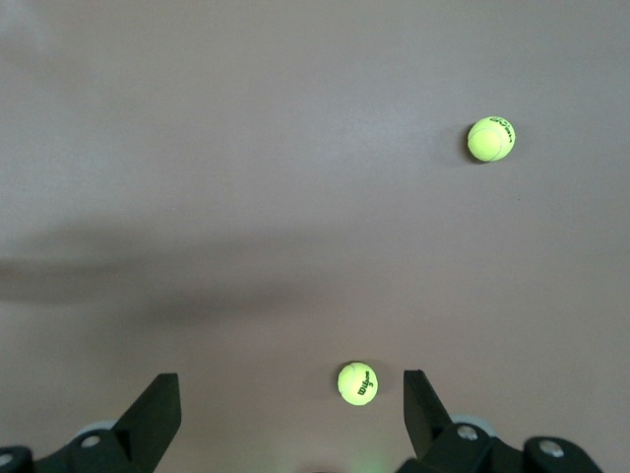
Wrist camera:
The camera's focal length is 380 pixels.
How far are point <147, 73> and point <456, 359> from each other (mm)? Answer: 713 millimetres
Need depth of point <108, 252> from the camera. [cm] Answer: 65.7 centimetres
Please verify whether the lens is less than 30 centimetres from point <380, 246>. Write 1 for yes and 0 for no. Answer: 0
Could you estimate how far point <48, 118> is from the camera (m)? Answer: 0.622 metres
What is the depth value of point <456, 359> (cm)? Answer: 67.7 centimetres
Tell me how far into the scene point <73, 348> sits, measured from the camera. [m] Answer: 0.687 metres
